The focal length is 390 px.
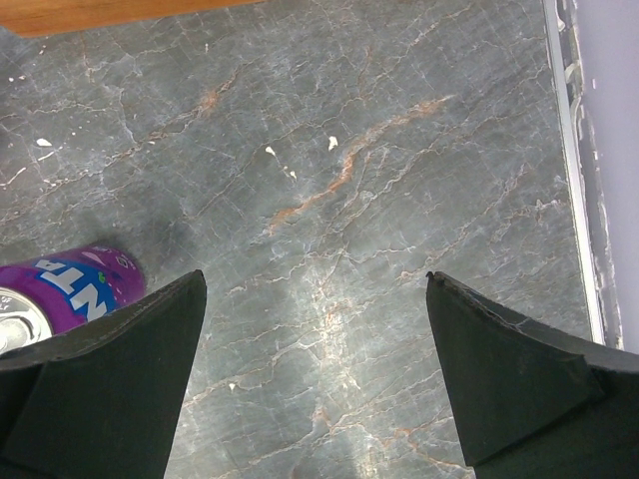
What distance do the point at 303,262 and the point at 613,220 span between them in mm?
304

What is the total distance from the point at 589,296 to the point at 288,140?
0.287 metres

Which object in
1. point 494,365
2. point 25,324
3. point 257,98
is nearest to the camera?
point 494,365

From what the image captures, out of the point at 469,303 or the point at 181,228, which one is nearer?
the point at 469,303

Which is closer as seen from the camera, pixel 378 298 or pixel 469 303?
pixel 469 303

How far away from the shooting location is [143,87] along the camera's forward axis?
10.97 inches

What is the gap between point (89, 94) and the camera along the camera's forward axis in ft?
0.904

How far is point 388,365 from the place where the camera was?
12.57 inches

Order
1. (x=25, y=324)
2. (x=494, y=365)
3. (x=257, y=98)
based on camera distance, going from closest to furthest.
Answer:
(x=494, y=365) → (x=25, y=324) → (x=257, y=98)

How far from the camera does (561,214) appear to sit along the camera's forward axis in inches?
12.64

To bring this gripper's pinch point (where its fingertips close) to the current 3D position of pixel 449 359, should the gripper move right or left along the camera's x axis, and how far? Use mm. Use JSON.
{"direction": "right", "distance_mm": 43}

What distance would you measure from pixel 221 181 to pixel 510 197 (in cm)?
23.0

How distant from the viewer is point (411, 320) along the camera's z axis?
31.7cm

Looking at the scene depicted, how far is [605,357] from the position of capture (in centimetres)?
6.9

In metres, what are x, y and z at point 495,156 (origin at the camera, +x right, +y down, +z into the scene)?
(0.141, -0.068, 0.310)

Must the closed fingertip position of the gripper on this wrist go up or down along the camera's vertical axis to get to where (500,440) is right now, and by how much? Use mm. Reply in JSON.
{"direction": "down", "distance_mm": 28}

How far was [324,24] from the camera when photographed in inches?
11.29

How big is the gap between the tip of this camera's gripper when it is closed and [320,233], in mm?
155

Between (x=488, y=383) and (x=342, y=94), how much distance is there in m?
0.248

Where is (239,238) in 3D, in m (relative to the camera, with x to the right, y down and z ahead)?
(-0.061, -0.002, 0.297)

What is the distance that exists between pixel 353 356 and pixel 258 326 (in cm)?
8.1

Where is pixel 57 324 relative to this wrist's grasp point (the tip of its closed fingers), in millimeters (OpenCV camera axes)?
(-122, 23, 33)

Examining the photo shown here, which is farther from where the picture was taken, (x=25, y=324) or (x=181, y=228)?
(x=181, y=228)

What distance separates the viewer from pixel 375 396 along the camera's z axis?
1.053 feet

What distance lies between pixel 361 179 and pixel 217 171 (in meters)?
0.110

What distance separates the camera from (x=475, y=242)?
31.6cm

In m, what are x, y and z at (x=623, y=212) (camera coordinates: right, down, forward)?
(0.283, -0.027, 0.358)
